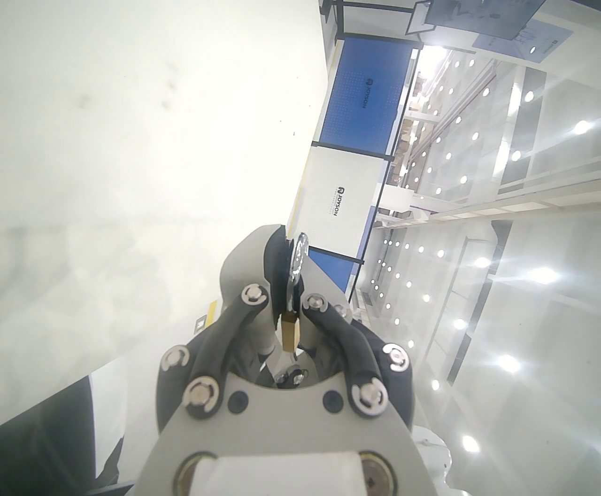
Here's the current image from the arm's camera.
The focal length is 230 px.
how far away is the spot at (465, 37) from the camera in this shot
Use feet. Answer: 7.8 feet
From where the camera is, is the spot at (242, 109) the more distant one compared to the spot at (317, 155)? Reply YES or NO. Answer: NO
What's the depth to the spot at (188, 92) (feet)? Answer: 0.7 feet
Can you tell me whether the spot at (350, 227) or the spot at (450, 437) is closer to the camera? Answer: the spot at (350, 227)
Camera distance of the spot at (427, 37) (feet)? Answer: 8.3 feet
